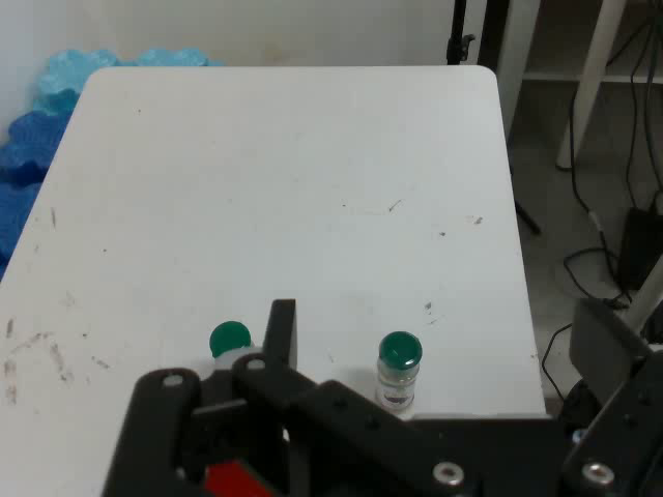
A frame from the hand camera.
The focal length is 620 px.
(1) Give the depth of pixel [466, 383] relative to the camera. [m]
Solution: 0.619
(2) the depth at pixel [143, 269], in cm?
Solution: 72.2
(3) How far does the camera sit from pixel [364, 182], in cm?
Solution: 78.2
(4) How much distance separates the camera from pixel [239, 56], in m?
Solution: 1.260
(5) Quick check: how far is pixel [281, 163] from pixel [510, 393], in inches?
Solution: 15.7
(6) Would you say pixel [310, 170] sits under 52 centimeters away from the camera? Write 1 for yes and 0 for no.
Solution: 0
